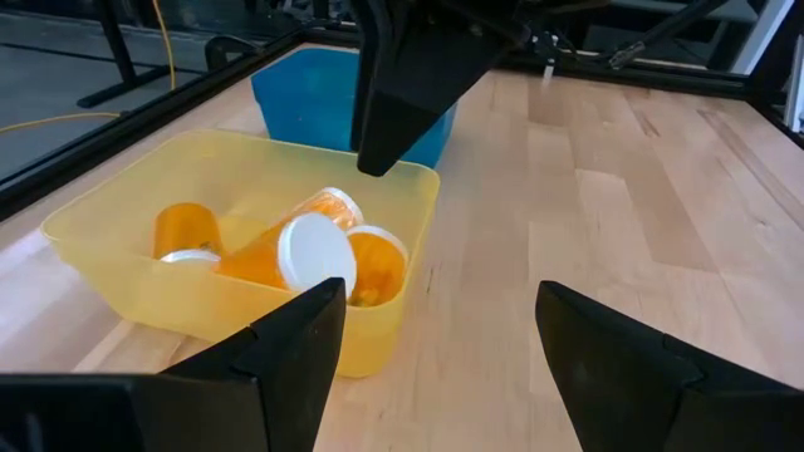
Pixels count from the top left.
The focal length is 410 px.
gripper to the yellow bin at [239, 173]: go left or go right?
left
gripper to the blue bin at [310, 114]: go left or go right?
left
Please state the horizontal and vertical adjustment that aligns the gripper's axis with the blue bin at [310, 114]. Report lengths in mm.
left: 99 mm, up: 27 mm
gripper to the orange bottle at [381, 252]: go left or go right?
left
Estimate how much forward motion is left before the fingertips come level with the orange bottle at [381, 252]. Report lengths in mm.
111 mm
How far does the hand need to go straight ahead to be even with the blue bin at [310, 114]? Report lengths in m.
0.293 m
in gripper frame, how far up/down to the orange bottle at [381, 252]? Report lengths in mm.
down: 34 mm
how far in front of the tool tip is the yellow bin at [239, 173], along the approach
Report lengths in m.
0.206 m
